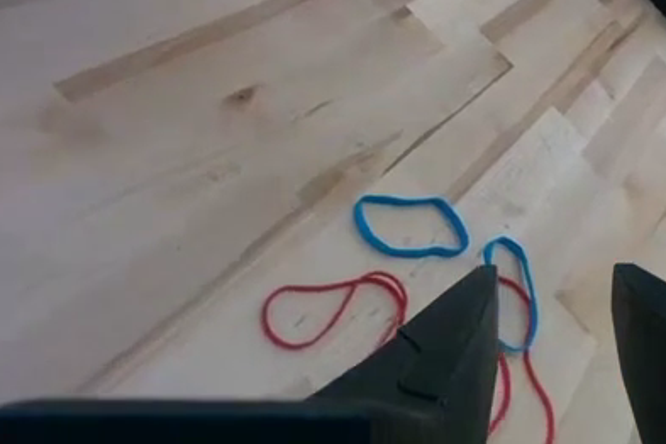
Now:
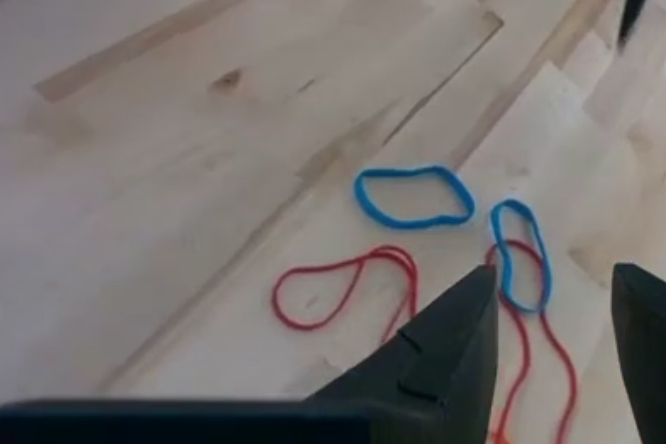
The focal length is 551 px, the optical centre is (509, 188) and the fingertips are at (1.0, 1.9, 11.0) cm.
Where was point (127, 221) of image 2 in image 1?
[128, 224]
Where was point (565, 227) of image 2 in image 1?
[554, 270]
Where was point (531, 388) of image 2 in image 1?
[508, 427]
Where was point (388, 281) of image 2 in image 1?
[378, 308]
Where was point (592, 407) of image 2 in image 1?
out of view
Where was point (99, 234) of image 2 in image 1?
[98, 235]
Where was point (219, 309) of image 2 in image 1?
[208, 319]
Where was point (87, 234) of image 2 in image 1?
[86, 234]
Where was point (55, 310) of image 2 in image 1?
[45, 307]
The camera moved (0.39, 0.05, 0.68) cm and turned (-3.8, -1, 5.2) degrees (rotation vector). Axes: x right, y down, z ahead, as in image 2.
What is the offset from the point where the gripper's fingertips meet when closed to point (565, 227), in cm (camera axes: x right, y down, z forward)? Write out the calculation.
Same point in image 1: (554, 270)
Lens distortion: small
With the camera's turn undone = (554, 270) rotated by (3.8, 1, -5.2) degrees = (569, 228)
Disparity in x = 569 - 565 = 4 px, too small to triangulate
Depth: about 36.5 cm
Right of the camera = (x - centre x) * depth / focal length = (565 - 509) * 36.5 / 551 = 3.7 cm
Down from the camera = (y - centre y) * depth / focal length = (227 - 188) * 36.5 / 551 = 2.6 cm
Offset = (right, down, depth) - fingertips = (3.7, 2.6, 36.5) - (1.0, 1.9, 11.0) = (2.7, 0.7, 25.5) cm
Between the fingers? no
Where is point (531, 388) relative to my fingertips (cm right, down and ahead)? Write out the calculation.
Same point in image 1: (508, 427)
Lens distortion: small
With the camera's turn undone = (508, 427) rotated by (3.8, 1, -5.2) degrees = (537, 384)
Disparity in x = 537 - 531 = 6 px, too small to triangulate
Depth: about 29.9 cm
Right of the camera = (x - centre x) * depth / focal length = (531 - 509) * 29.9 / 551 = 1.2 cm
Down from the camera = (y - centre y) * depth / focal length = (388 - 188) * 29.9 / 551 = 10.9 cm
Offset = (right, down, depth) - fingertips = (1.2, 10.9, 29.9) - (1.0, 1.9, 11.0) = (0.2, 9.0, 18.9) cm
Between the fingers? no
